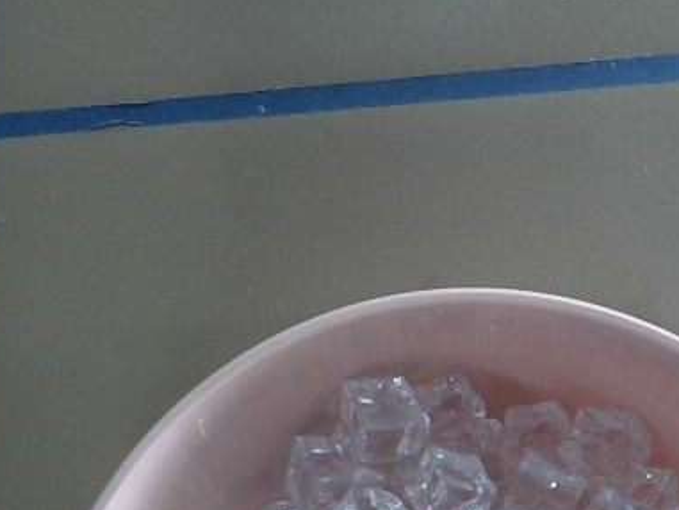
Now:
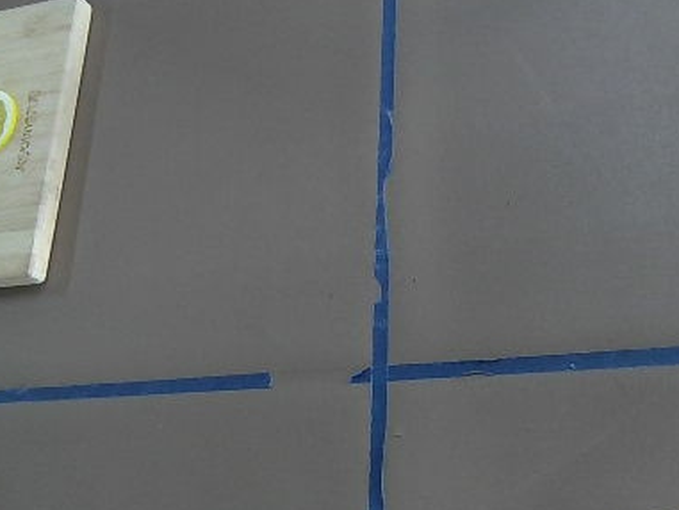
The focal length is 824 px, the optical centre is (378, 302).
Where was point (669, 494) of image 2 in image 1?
[392, 292]
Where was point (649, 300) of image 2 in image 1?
[375, 9]
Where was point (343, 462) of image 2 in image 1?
out of view
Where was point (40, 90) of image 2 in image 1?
out of view
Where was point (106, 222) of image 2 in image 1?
out of view
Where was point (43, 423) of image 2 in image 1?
out of view
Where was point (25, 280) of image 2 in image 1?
out of view
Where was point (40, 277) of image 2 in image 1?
out of view
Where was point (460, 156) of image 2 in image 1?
out of view
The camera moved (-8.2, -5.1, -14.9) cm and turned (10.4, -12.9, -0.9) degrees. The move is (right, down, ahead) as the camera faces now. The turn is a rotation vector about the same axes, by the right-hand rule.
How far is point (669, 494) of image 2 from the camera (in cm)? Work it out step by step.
In image 1: (392, 292)
Lens distortion: small
Corrected for the turn = (392, 292) rotated by (-10.4, 12.9, 0.9) degrees = (583, 447)
Parallax in x = 583 - 669 = -86 px
Pixels from centre = 583 - 378 = 205 px
Depth = (focal length × move right - pixels from centre × move ahead) / parallax = (824 × (-8.2) - 205 × (-14.9)) / (-86) = (-6756.8 - (-3054.5)) / (-86) = -3702.3 / (-86) = 43.1 cm
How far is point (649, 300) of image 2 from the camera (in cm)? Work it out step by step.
In image 1: (375, 9)
Lens distortion: small
Corrected for the turn = (375, 9) rotated by (-10.4, 12.9, 0.9) degrees = (563, 166)
Parallax in y = 166 - 300 = -134 px
Pixels from centre = 166 - 302 = -136 px
Depth = (focal length × move down - pixels from centre × move ahead) / parallax = (824 × (-5.1) - (-136) × (-14.9)) / (-134) = (-4202.4 - 2026.4) / (-134) = -6228.8 / (-134) = 46.5 cm
